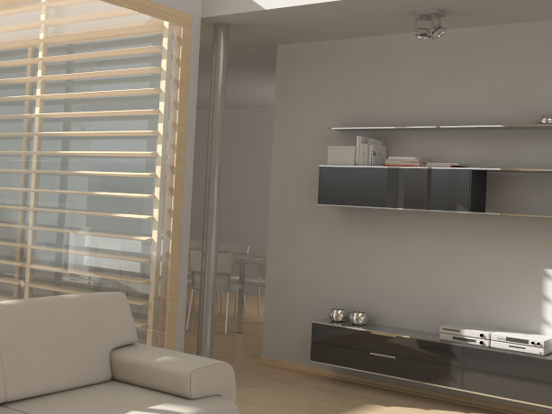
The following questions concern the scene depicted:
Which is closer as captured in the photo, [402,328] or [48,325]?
[48,325]

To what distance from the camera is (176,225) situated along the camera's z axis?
575 centimetres

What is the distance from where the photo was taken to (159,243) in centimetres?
561

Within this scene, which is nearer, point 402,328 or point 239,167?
point 402,328

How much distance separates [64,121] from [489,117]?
2.98 meters

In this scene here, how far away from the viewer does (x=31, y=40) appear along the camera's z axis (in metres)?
4.58

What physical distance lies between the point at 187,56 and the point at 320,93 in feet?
4.26

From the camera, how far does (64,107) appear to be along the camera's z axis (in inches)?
189

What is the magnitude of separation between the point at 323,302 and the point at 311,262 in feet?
1.12

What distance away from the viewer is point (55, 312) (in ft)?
12.4

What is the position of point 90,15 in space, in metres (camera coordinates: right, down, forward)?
(-1.18, -1.21, 4.95)

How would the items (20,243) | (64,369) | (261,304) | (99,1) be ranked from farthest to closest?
(261,304)
(99,1)
(20,243)
(64,369)

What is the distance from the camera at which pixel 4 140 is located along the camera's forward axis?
4.46 metres

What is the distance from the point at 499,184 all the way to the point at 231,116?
6.57 metres

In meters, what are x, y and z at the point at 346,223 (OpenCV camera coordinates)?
(0.55, 0.13, 6.40)

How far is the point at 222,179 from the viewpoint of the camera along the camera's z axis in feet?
39.0

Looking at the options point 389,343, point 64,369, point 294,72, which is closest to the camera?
point 64,369

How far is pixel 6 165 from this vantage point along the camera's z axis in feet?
14.7

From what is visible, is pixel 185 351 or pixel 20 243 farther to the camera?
pixel 185 351

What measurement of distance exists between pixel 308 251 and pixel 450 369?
1544 millimetres

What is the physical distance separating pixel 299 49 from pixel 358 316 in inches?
88.6

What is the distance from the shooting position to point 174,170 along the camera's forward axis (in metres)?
5.70

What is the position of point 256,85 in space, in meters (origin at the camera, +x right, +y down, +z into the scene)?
(-0.23, -1.42, 9.31)
